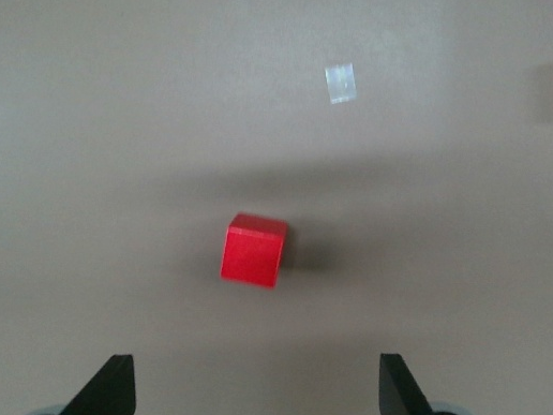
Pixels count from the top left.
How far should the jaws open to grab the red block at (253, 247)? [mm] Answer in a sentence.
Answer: From the image, the width of the red block at (253, 247) is estimated at 48 mm.
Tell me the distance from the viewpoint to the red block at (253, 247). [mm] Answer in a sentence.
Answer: Looking through the camera, the red block at (253, 247) is about 351 mm away.
